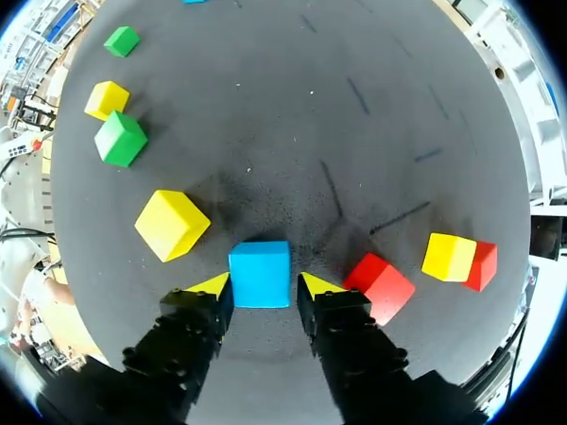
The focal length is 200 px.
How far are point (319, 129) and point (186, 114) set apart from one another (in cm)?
9.6

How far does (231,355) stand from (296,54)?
0.798 feet

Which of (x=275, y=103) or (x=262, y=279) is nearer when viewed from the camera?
(x=262, y=279)

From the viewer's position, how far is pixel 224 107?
12.0cm

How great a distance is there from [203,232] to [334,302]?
0.093 m

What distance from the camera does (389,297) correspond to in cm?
9.1

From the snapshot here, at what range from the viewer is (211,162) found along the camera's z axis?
0.122m

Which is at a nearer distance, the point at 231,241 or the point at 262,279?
the point at 262,279

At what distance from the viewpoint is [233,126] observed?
0.121 meters

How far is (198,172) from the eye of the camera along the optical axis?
0.403 ft

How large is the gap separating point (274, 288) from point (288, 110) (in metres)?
0.108

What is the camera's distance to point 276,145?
0.120 m

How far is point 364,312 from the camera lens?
6.4cm

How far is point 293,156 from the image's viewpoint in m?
0.120

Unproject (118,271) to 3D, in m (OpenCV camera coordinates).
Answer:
(-0.148, 0.057, 0.130)

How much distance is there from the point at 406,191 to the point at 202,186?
13.8 centimetres

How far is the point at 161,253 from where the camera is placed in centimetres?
9.4

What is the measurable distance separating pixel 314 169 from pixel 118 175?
6.29 inches

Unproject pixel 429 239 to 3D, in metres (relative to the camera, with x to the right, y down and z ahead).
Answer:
(0.109, 0.021, 0.119)

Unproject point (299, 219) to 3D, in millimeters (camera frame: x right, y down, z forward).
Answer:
(9, 4, 121)
